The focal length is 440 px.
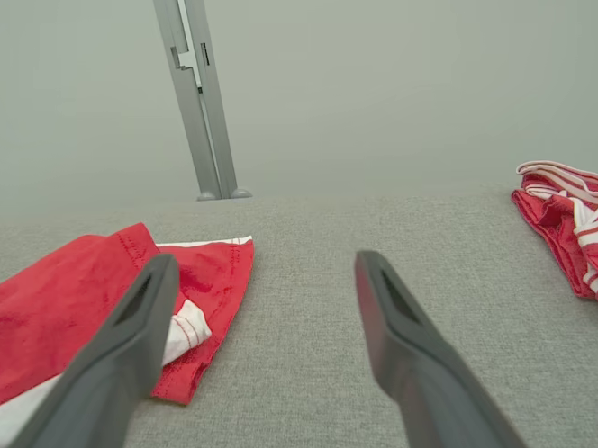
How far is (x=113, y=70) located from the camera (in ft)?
2.398

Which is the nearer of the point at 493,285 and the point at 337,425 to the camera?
the point at 337,425

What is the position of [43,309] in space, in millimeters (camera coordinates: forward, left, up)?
(225, 138, -46)

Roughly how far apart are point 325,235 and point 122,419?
321 millimetres

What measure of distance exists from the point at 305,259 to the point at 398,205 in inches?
4.88

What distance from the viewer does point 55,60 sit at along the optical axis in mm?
722

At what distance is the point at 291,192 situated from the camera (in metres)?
0.831

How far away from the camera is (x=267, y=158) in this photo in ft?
2.627

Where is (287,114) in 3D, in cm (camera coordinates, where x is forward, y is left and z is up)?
(76.1, 2.0, 18.6)

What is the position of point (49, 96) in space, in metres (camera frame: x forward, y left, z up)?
(0.752, 0.448, 0.230)

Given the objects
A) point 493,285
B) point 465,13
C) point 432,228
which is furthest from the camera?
point 465,13

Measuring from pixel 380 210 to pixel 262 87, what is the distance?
40.7cm

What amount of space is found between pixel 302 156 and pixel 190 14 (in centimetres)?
29.5

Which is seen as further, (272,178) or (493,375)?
(272,178)

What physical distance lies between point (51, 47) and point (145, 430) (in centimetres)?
72.1

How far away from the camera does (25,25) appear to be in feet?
2.280

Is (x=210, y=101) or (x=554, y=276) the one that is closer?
(x=554, y=276)

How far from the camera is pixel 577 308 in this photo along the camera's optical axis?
28.2 centimetres

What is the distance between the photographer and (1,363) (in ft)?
0.685

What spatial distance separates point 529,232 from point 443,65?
43.7 centimetres

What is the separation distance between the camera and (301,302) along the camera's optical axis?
0.305 metres

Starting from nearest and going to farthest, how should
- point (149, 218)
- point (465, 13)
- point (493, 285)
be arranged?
point (493, 285) → point (149, 218) → point (465, 13)

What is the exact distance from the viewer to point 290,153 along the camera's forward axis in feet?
2.604
